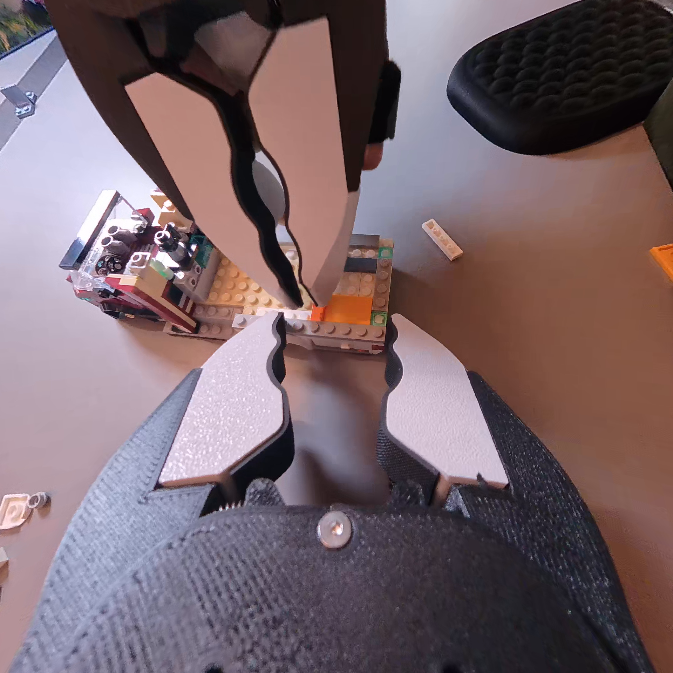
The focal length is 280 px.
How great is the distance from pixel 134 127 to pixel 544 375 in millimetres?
203

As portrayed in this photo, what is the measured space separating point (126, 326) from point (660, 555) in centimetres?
29.9

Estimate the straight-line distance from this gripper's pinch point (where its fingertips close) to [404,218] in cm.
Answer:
10.1

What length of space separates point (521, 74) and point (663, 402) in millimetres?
238

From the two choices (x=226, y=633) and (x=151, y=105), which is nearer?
(x=226, y=633)

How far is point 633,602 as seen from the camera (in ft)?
0.366

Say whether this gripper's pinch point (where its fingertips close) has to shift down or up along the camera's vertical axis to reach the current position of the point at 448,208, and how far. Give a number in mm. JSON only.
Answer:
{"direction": "up", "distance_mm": 79}

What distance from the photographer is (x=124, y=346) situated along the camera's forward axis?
0.599 feet

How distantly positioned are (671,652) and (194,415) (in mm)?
192

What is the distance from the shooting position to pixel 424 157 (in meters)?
0.215

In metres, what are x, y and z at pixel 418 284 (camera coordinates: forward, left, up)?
(0.176, -0.051, 0.032)

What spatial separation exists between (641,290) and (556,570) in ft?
0.605

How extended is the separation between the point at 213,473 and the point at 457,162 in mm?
247

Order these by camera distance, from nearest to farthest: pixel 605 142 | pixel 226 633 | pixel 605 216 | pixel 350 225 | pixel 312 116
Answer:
pixel 226 633, pixel 312 116, pixel 350 225, pixel 605 216, pixel 605 142

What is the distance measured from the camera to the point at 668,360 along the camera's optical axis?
143mm

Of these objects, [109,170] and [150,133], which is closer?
[150,133]

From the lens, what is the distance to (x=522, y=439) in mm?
71

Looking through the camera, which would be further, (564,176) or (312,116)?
(564,176)

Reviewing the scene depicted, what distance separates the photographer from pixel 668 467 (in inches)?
4.98

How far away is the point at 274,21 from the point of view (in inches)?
2.93

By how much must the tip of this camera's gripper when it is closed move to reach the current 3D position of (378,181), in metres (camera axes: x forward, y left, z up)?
(0.068, -0.032, 0.107)

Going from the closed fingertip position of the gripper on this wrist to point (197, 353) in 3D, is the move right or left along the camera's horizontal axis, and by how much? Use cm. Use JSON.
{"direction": "left", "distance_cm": 8.6}

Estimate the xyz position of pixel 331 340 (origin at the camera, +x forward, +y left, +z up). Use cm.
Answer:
(14.5, 0.3, -0.2)

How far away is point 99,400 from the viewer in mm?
170

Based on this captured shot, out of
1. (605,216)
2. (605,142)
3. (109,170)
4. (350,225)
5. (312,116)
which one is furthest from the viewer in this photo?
(109,170)

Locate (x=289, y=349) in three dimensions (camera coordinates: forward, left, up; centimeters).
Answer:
(16.9, 2.8, -0.8)

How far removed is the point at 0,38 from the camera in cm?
35.4
